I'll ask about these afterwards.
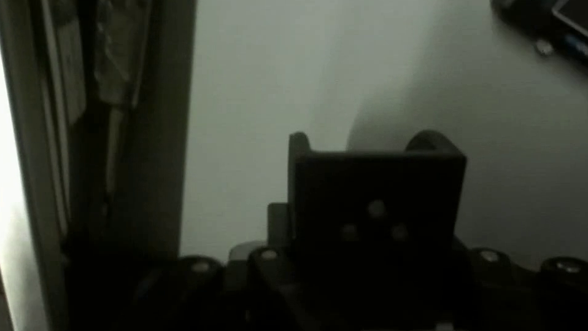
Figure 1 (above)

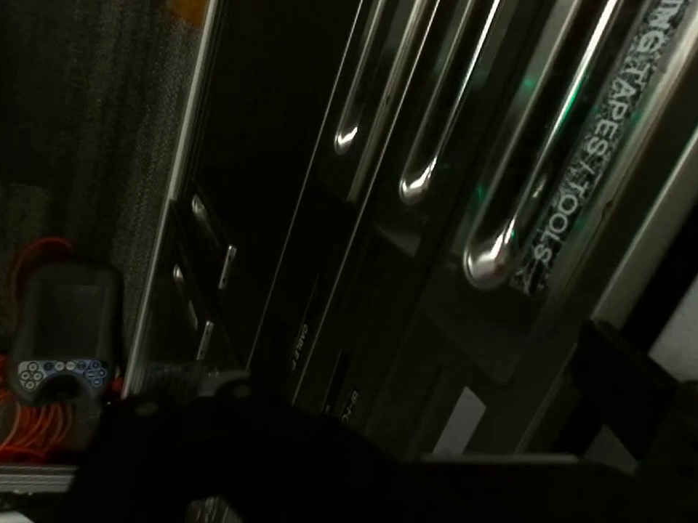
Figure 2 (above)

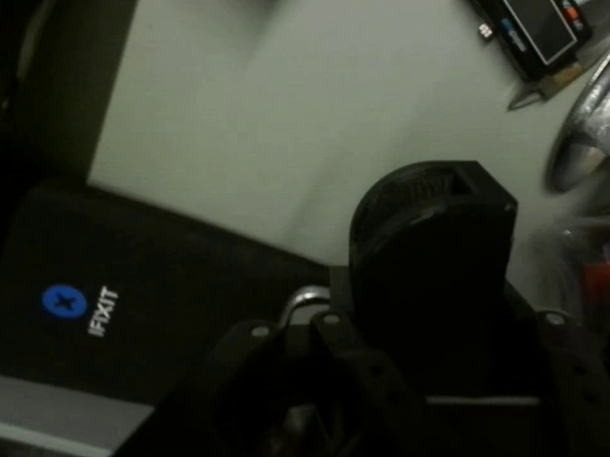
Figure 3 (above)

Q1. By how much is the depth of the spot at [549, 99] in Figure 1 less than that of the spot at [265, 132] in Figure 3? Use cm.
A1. 3.1 cm

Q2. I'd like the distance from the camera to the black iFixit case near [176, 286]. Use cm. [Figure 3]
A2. 25.4 cm

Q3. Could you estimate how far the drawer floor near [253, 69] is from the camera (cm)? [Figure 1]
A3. 19.5 cm

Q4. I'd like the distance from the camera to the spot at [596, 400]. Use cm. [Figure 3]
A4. 8.5 cm

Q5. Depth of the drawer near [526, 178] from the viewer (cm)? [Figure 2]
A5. 18.6 cm

